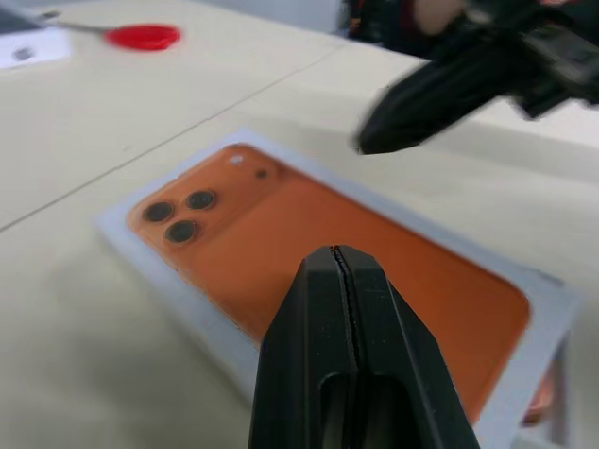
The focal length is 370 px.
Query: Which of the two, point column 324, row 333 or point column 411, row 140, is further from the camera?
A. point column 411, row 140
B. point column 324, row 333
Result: A.
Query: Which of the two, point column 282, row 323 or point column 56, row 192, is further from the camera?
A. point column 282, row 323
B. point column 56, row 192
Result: B.
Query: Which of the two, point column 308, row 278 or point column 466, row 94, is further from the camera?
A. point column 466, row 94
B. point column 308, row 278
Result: A.
